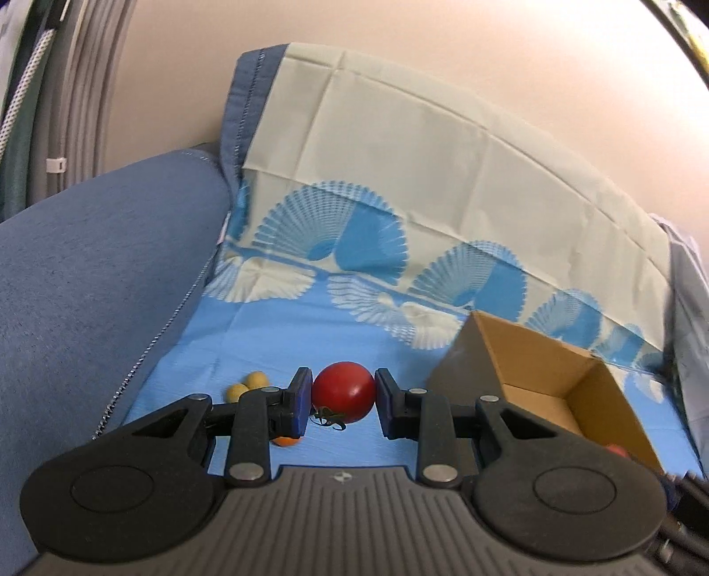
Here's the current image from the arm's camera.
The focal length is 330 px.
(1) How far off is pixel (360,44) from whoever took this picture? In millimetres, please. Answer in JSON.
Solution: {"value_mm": 563}
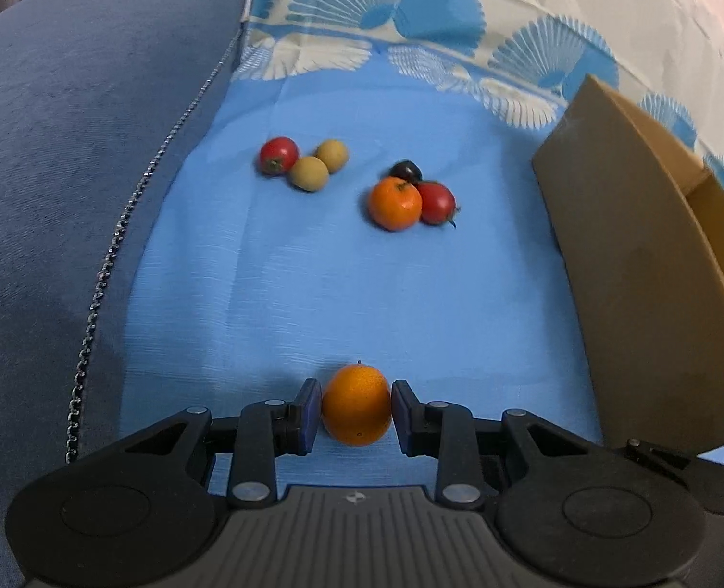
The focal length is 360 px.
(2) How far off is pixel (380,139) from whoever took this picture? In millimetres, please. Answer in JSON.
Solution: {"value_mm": 313}
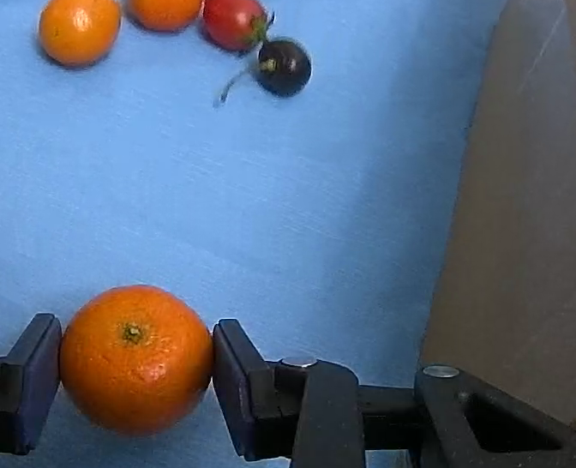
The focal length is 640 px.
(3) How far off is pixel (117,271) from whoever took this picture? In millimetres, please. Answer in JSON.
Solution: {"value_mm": 216}
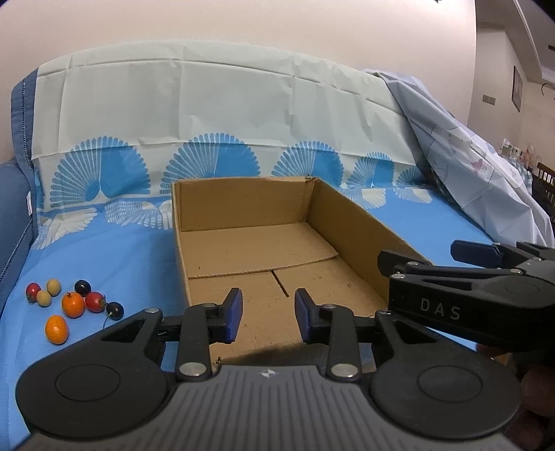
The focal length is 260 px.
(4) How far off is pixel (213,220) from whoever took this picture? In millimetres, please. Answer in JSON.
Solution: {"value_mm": 480}
